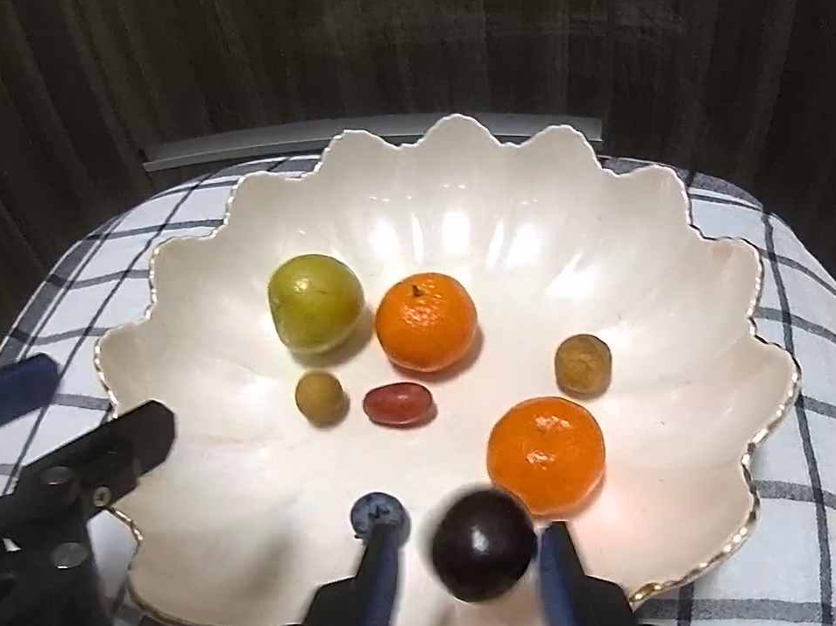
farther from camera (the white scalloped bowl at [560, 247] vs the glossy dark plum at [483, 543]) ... The white scalloped bowl
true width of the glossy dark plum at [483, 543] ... 2.4 cm
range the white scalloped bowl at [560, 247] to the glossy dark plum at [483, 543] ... 20.3 cm
